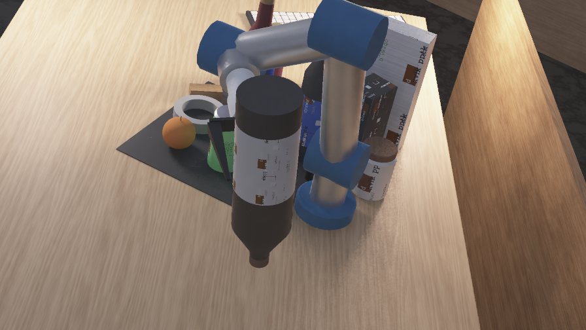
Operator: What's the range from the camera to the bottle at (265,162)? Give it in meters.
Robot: 1.17 meters
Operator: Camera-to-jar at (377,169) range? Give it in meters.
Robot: 1.70 meters
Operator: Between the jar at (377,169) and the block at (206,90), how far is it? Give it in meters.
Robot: 0.45 meters
